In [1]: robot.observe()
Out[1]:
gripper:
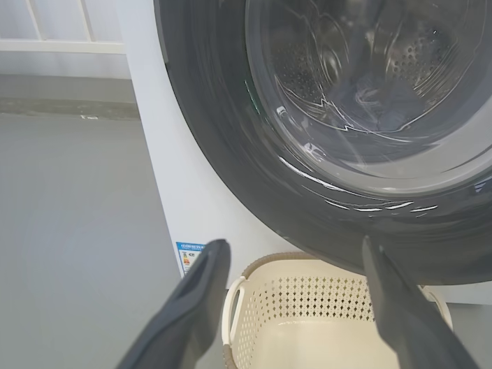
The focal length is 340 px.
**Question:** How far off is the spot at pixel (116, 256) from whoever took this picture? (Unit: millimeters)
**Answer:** ~756 mm

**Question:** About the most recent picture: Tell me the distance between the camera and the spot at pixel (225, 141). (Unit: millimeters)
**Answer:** ~431 mm

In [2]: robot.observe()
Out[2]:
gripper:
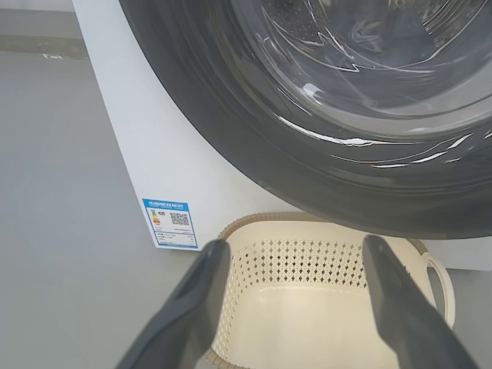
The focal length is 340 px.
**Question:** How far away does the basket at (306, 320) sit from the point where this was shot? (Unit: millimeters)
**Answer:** ~506 mm

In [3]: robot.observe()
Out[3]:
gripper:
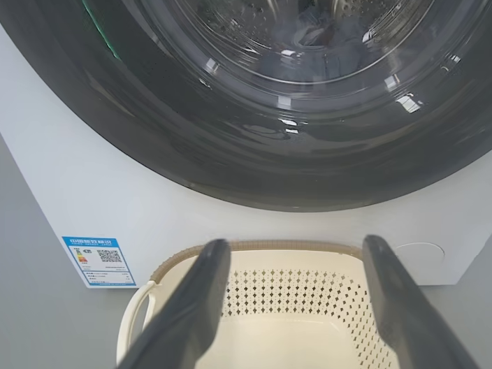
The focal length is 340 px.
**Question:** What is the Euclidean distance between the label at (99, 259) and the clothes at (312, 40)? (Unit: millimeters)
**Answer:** ~393 mm

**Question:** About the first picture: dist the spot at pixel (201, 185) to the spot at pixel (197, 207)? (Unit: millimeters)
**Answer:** ~43 mm

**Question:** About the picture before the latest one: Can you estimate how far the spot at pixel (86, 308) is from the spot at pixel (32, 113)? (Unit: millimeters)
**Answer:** ~548 mm

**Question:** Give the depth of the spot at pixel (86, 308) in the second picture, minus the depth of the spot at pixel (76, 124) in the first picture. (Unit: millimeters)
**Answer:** -654 mm

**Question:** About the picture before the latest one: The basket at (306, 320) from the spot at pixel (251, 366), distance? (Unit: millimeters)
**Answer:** ~102 mm

